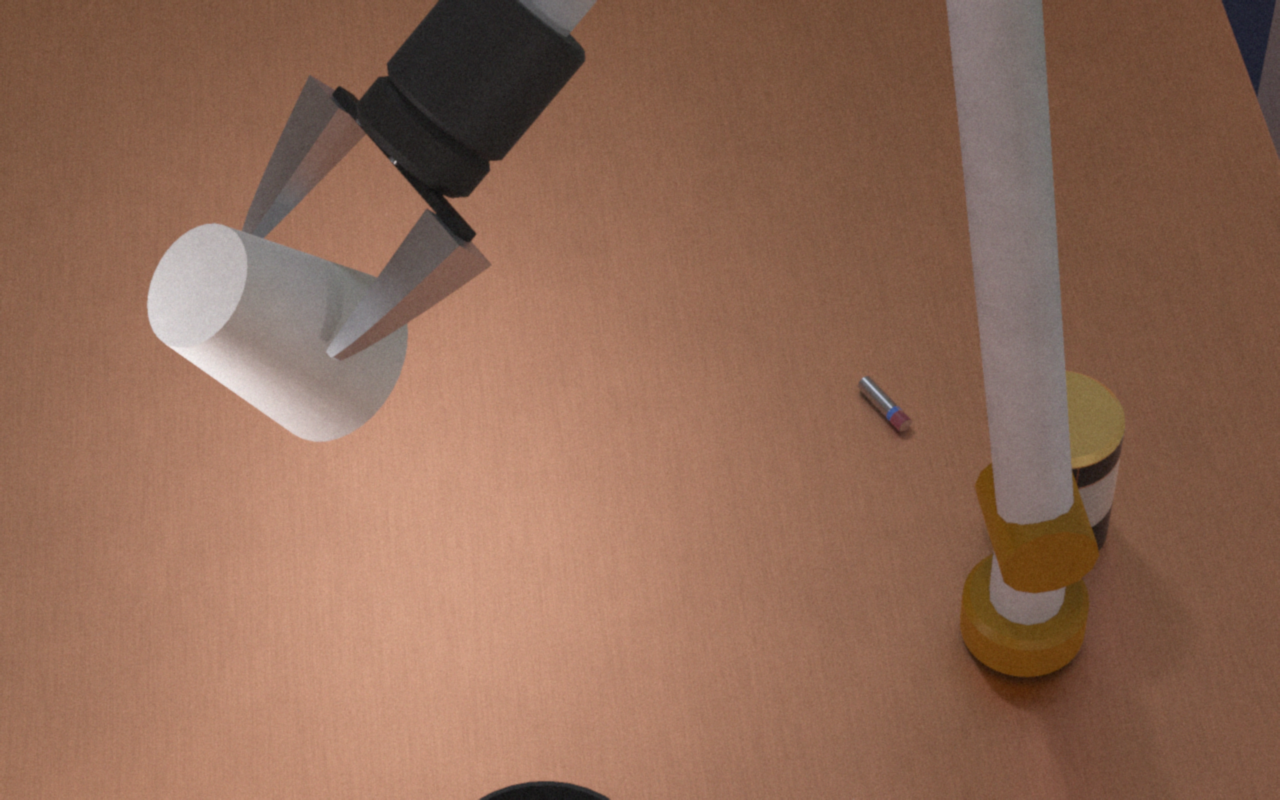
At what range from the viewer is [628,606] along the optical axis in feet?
5.562

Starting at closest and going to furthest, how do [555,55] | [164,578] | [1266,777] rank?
[555,55]
[1266,777]
[164,578]

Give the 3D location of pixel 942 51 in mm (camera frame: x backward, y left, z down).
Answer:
(-1995, -214, -247)

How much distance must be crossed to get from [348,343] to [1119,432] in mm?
525

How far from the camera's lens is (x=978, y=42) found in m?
1.272

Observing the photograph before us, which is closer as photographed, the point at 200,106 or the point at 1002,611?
the point at 1002,611

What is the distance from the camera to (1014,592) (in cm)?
161.6

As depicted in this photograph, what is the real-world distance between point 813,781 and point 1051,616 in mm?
170

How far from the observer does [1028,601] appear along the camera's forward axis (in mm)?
1619

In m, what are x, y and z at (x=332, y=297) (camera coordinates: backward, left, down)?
(-1.337, 0.146, -0.049)

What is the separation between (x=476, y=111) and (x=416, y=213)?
0.615m

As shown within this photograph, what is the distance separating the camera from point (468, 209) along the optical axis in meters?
1.909

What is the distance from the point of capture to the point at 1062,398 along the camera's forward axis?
149.1 cm

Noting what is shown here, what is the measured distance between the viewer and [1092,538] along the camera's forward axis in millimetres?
1566

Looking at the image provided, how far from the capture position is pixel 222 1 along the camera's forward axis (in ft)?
6.724

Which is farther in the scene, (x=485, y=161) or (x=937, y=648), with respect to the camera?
(x=937, y=648)

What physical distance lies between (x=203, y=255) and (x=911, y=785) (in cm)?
54.6

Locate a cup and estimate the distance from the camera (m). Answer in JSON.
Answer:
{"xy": [273, 329], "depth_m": 1.310}
